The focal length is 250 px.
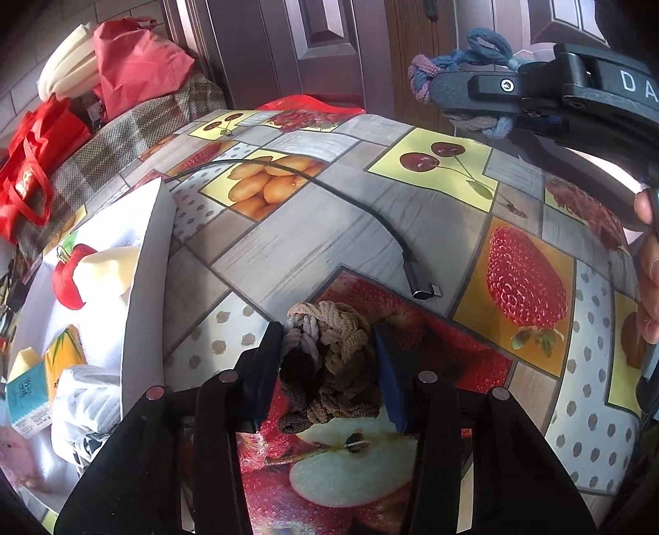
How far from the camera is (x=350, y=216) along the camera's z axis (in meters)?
0.185

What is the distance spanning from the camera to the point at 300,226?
18.6cm

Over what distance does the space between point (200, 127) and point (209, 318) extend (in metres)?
0.455

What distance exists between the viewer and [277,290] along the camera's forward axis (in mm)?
152

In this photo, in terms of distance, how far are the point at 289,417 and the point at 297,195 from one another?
0.174 meters

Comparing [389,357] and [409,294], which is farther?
[409,294]

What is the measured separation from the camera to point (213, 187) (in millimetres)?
250

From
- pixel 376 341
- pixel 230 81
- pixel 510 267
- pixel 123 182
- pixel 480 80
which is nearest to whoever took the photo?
pixel 480 80

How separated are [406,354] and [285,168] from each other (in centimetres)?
21.7

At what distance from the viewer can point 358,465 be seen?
86 mm

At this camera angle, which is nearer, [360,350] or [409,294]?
[360,350]

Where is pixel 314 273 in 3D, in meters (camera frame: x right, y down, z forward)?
(-0.008, 0.002, 0.157)

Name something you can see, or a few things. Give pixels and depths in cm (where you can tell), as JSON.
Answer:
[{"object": "metal plug", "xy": [419, 288], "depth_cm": 12.6}, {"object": "white box", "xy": [139, 263], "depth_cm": 13.2}, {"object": "red plush apple", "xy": [68, 275]}]

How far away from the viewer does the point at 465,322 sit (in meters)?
0.121

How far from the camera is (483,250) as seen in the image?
0.147 m

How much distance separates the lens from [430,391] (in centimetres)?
6.7

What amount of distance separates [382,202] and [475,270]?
0.089 metres

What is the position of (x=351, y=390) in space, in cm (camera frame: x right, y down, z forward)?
(1.0, 4.9, 9.5)
